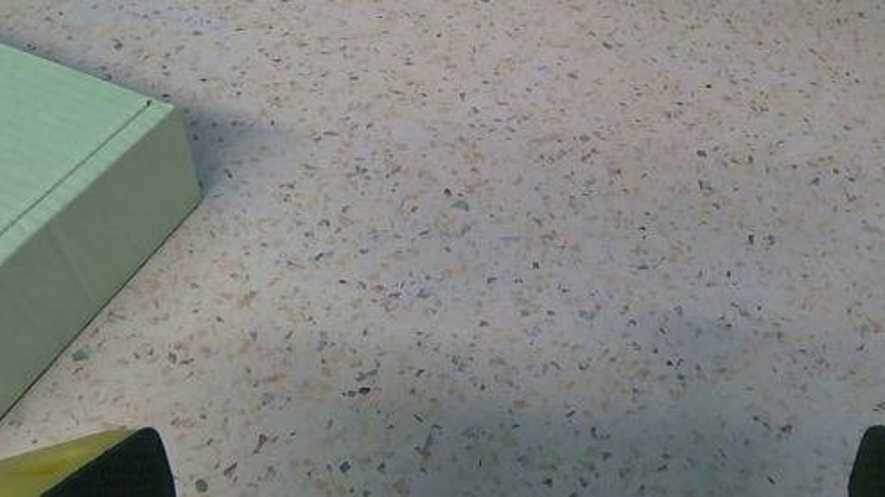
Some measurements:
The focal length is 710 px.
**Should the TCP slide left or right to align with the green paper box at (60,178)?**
left

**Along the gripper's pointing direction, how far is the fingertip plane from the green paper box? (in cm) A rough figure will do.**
around 9 cm

